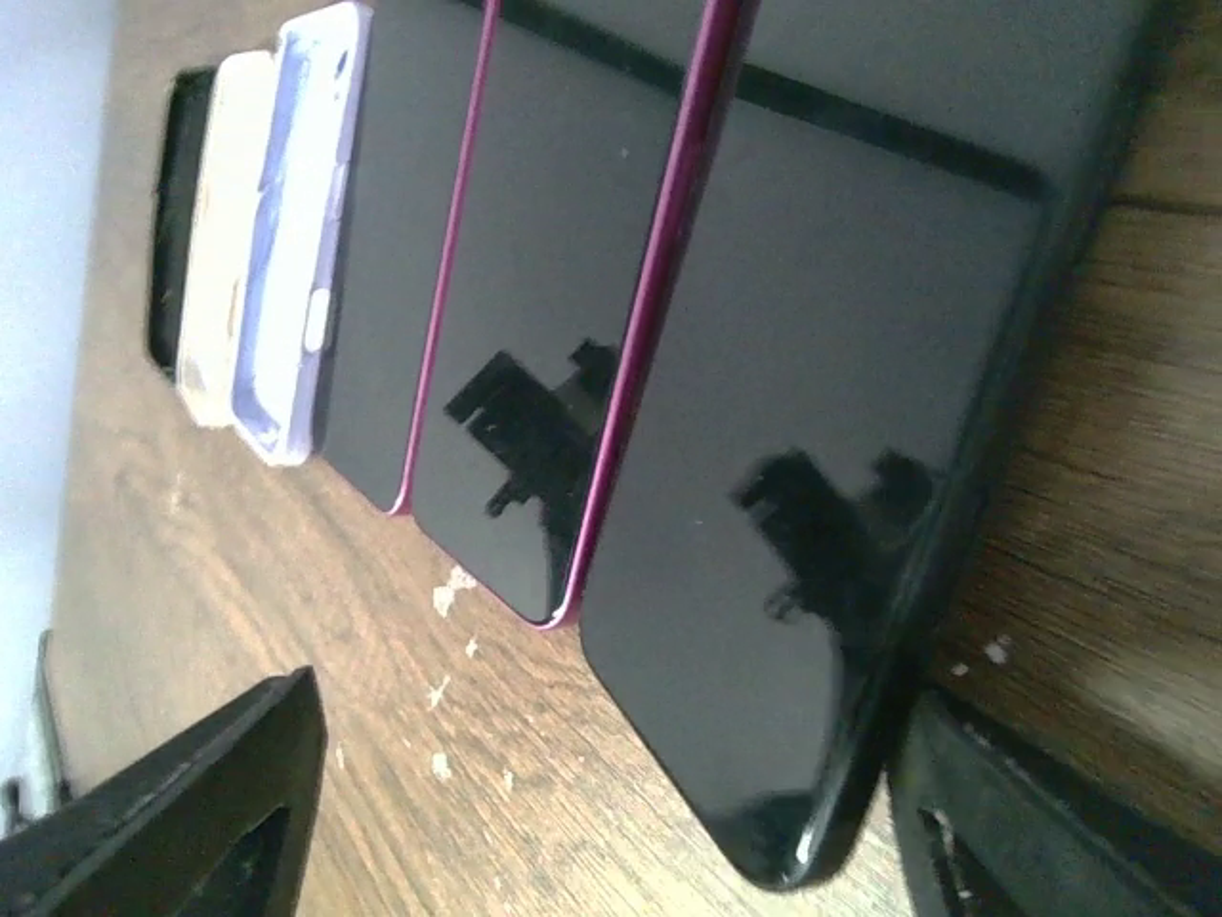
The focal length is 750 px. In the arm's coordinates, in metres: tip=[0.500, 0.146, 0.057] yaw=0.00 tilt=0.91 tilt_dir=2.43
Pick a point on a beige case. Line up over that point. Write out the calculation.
Beige case: pixel (239, 115)
Where the gripper would land: (728, 699)
Gap right in the picture: about -0.256 m
Gap up in the picture: about 0.204 m
Picture right, in the arm's axes = (cos(yaw), sin(yaw)) = (cos(0.00), sin(0.00)) = (1.000, 0.000)
Picture up, in the arm's axes = (-sin(yaw), cos(yaw)) = (0.000, 1.000)
Move = gap right * picture right + gap up * picture up = -0.256 * (1.000, 0.000) + 0.204 * (0.000, 1.000) = (-0.256, 0.204) m
Goal = tip + move = (0.500, 0.146) + (-0.256, 0.204) = (0.244, 0.350) m
Distance to move = sqrt((-0.256)^2 + 0.204^2) = 0.327 m
Lined up already (within 0.02 m)? 0.327 >= 0.02, so no
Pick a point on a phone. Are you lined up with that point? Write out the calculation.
Phone: pixel (909, 172)
Where the gripper would land: (728, 699)
Gap right in the picture: about 0.032 m
Gap up in the picture: about 0.071 m
Picture right, in the arm's axes = (cos(yaw), sin(yaw)) = (cos(0.00), sin(0.00)) = (1.000, 0.000)
Picture up, in the arm's axes = (-sin(yaw), cos(yaw)) = (0.000, 1.000)
Move = gap right * picture right + gap up * picture up = 0.032 * (1.000, 0.000) + 0.071 * (0.000, 1.000) = (0.032, 0.071) m
Goal = tip + move = (0.500, 0.146) + (0.032, 0.071) = (0.532, 0.217) m
Distance to move = sqrt(0.032^2 + 0.071^2) = 0.078 m
Lined up (within 0.02 m)? 0.078 >= 0.02, so no
